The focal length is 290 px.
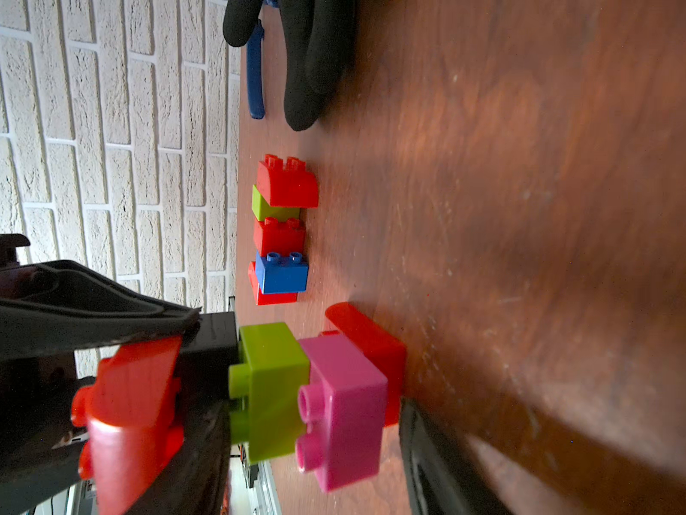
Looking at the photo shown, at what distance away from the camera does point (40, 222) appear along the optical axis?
50.1cm

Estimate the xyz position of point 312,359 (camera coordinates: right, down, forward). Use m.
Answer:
(-0.011, 0.032, 0.096)

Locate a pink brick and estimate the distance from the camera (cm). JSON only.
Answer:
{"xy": [344, 410], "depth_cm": 8.3}

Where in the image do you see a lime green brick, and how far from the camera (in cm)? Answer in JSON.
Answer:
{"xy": [273, 392], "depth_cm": 9.1}

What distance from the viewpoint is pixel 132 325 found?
4.31 inches

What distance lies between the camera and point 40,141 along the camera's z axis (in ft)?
1.542

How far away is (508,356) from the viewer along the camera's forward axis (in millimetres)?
73

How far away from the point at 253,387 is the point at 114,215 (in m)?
0.649

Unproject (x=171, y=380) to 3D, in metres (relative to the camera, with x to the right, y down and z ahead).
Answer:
(-0.062, 0.041, 0.100)

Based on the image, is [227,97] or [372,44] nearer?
[372,44]

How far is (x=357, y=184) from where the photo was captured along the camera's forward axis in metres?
0.135

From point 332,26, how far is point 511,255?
118 mm

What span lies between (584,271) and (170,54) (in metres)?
0.700

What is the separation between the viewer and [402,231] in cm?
10.6

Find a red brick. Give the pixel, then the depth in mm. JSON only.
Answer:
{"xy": [370, 343], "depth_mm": 112}

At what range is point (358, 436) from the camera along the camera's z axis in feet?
0.286

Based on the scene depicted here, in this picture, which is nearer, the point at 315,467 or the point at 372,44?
the point at 315,467

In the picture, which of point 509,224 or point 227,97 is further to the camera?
point 227,97

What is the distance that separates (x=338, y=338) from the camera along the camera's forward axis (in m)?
0.111

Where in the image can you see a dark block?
(214, 332)
